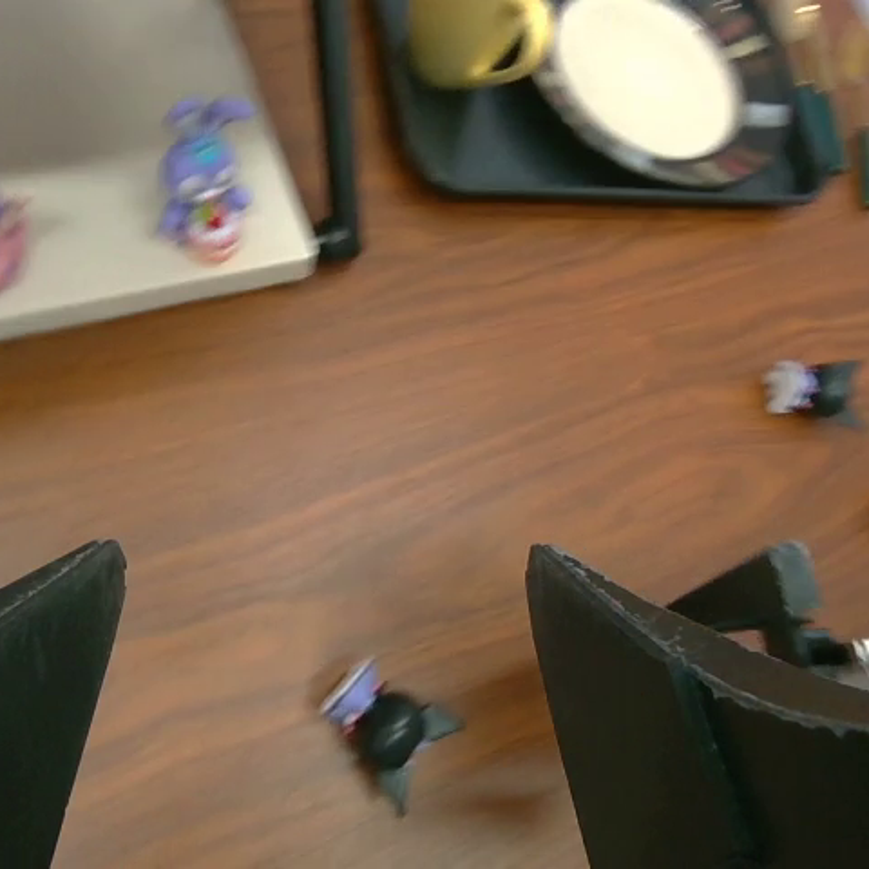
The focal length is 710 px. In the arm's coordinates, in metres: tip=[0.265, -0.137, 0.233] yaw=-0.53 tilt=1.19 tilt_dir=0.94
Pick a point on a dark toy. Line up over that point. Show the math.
Dark toy: pixel (390, 725)
Spot straight below the gripper: (236, 631)
Gap right in the image ≈ 0.070 m
Gap up in the image ≈ -0.044 m
Image right, in the arm's axes = (cos(yaw), sin(yaw)) = (cos(-0.53), sin(-0.53)) = (0.863, -0.506)
Image up, in the arm's axes = (-sin(yaw), cos(yaw)) = (0.506, 0.863)
Move = gap right * image right + gap up * image up = 0.070 * (0.863, -0.506) + (-0.044) * (0.506, 0.863) = (0.038, -0.073) m
New position = tip + move = (0.265, -0.137) + (0.038, -0.073) = (0.303, -0.210) m
Length of the move = sqrt(0.038^2 + (-0.073)^2) = 0.082 m
Already lined up (within 0.02 m)? 0.082 >= 0.02, so no
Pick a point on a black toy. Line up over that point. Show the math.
Black toy: pixel (811, 390)
Spot straight below the gripper: (236, 631)
Gap right in the image ≈ 0.362 m
Gap up in the image ≈ 0.155 m
Image right, in the arm's axes = (cos(yaw), sin(yaw)) = (cos(-0.53), sin(-0.53)) = (0.863, -0.506)
Image up, in the arm's axes = (-sin(yaw), cos(yaw)) = (0.506, 0.863)
Move = gap right * image right + gap up * image up = 0.362 * (0.863, -0.506) + 0.155 * (0.506, 0.863) = (0.391, -0.049) m
New position = tip + move = (0.265, -0.137) + (0.391, -0.049) = (0.656, -0.186) m
Length of the move = sqrt(0.391^2 + (-0.049)^2) = 0.394 m
Already lined up (within 0.02 m)? 0.394 >= 0.02, so no
